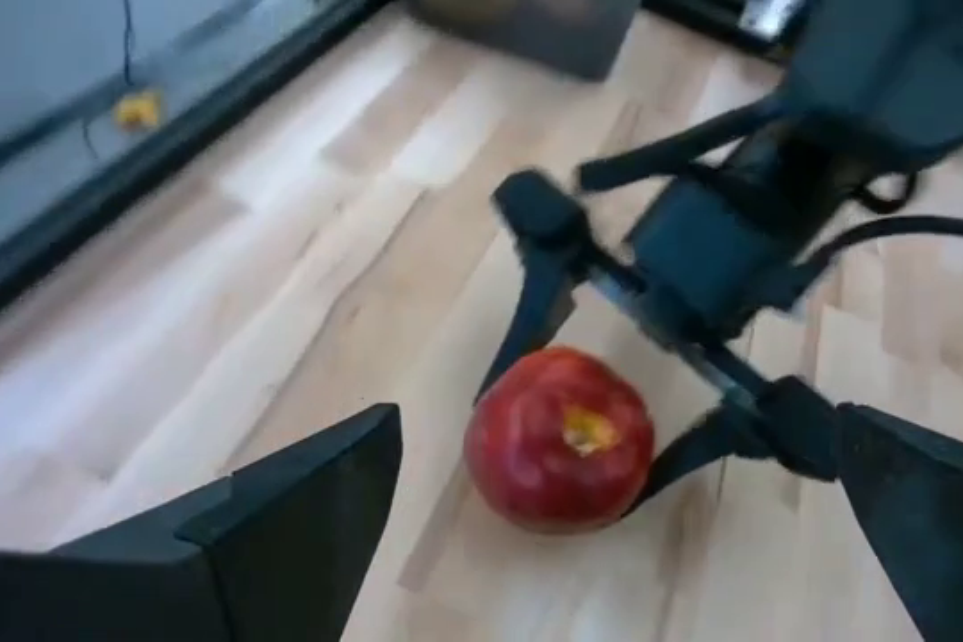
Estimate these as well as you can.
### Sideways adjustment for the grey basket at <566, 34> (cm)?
1.4 cm left

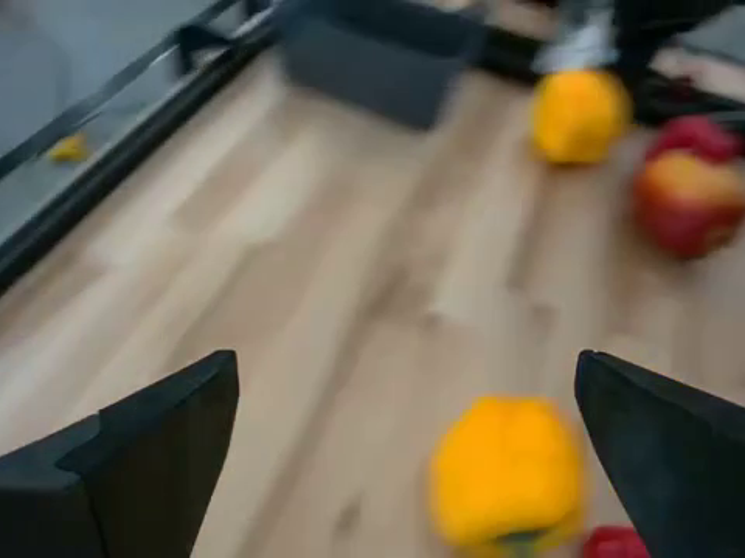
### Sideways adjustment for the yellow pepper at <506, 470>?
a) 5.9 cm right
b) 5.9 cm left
a

